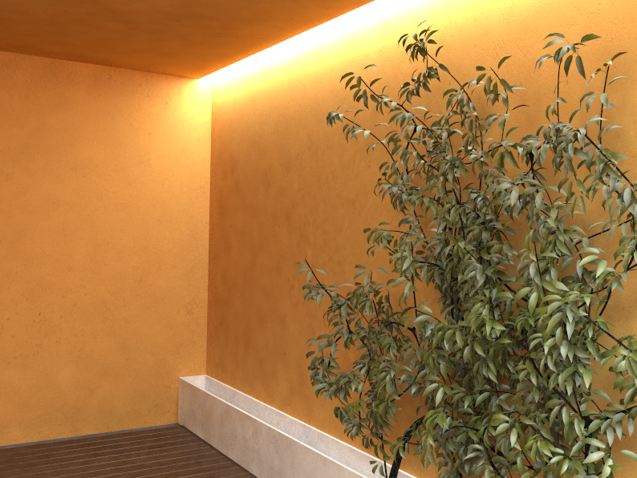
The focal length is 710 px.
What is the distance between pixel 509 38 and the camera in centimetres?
325

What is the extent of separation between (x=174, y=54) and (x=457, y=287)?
3321 mm

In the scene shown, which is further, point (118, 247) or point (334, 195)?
point (118, 247)

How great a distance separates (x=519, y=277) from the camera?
2.60 metres

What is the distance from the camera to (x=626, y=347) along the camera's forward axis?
87.8 inches

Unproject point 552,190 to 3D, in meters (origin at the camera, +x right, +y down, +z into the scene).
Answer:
(1.00, -0.21, 3.02)

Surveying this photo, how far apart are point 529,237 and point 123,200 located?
166 inches

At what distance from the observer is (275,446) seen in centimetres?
465

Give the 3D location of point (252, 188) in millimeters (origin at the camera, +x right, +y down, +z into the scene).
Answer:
(-516, -392, 5584)

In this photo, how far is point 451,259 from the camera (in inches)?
120

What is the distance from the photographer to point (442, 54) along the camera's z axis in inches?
144

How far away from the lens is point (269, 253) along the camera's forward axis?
532 cm

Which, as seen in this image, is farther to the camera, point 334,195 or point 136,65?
point 136,65

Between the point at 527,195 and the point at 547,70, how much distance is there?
2.10ft

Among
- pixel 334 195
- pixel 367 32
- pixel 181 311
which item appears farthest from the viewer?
pixel 181 311

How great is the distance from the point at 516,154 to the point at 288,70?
7.69 feet

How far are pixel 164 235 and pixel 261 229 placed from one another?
113cm

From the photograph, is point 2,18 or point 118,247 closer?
point 2,18

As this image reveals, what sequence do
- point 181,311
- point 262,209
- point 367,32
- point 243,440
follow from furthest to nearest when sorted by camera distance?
1. point 181,311
2. point 262,209
3. point 243,440
4. point 367,32

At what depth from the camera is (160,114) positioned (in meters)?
6.09

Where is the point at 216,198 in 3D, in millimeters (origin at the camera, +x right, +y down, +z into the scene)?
(-885, -351, 6204)

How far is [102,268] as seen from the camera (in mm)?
5873

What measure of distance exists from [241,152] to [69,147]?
1.35m
